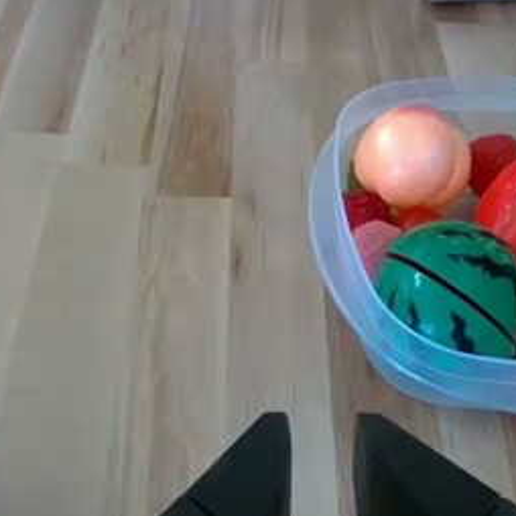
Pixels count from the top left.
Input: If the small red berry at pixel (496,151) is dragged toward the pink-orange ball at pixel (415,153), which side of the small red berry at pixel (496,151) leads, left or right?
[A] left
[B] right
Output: [A]
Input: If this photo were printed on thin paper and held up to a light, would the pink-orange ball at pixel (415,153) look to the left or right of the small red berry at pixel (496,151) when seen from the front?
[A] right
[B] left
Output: [B]
